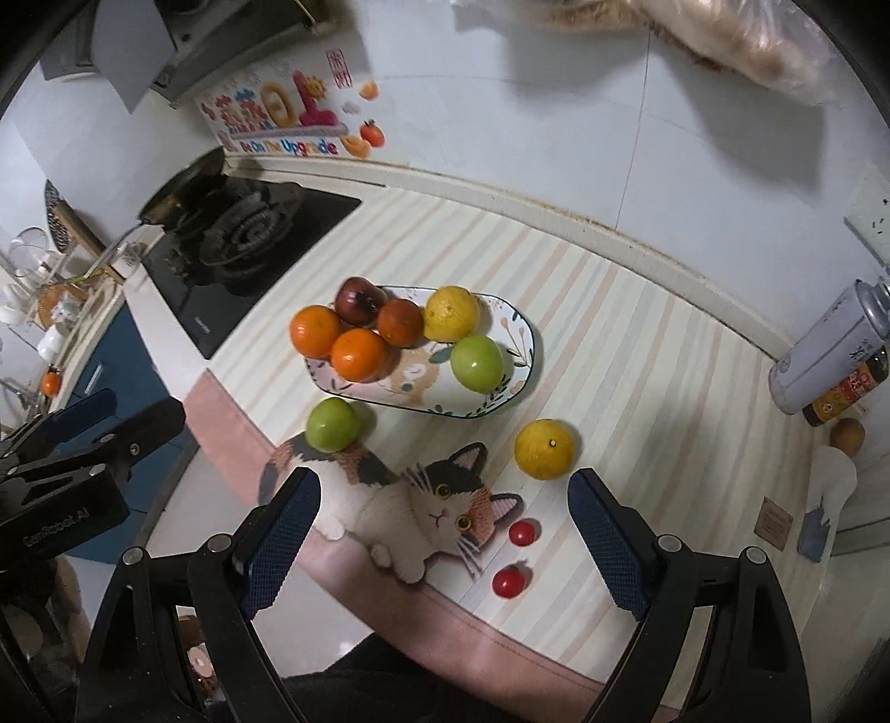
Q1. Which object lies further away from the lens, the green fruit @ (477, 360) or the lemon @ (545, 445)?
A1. The green fruit.

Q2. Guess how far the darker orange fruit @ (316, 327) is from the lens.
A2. 14.7 inches.

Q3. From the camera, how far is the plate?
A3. 15.3 inches.

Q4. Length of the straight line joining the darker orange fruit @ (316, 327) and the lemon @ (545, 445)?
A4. 10.8 inches.

